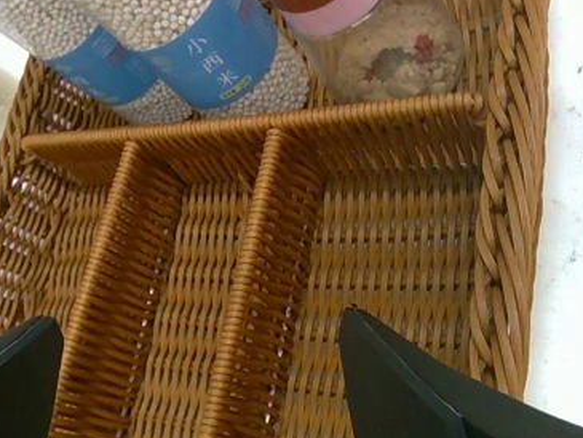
whats the distance to the wicker tray located at [197, 254] from the gripper fingers
Report lengths in cm. Tell me briefly.
Looks like 18.6 centimetres.
